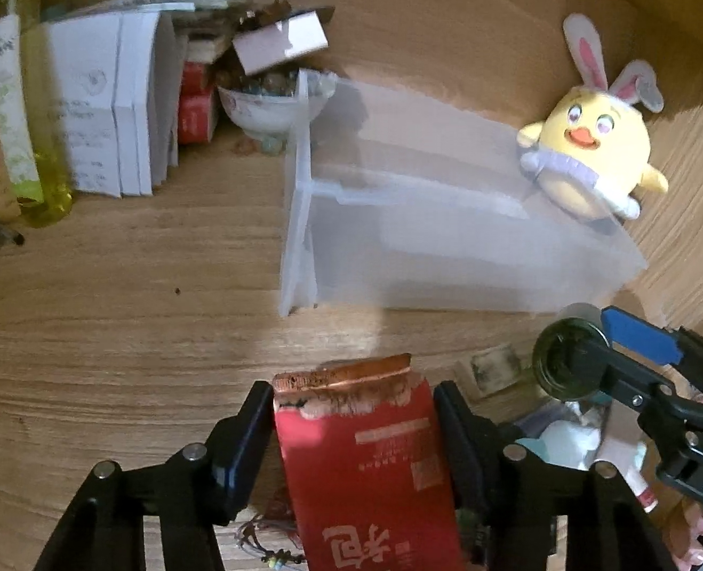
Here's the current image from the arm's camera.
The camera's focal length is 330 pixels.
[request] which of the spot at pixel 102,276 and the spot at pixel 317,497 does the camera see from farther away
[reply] the spot at pixel 102,276
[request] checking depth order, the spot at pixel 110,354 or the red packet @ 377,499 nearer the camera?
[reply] the red packet @ 377,499
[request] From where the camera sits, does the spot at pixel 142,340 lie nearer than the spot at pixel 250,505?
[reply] no
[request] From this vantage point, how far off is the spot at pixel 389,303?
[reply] 17.9 centimeters
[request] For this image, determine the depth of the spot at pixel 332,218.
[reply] 11.8 centimeters
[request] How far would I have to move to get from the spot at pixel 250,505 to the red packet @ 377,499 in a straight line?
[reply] 5.5 centimeters
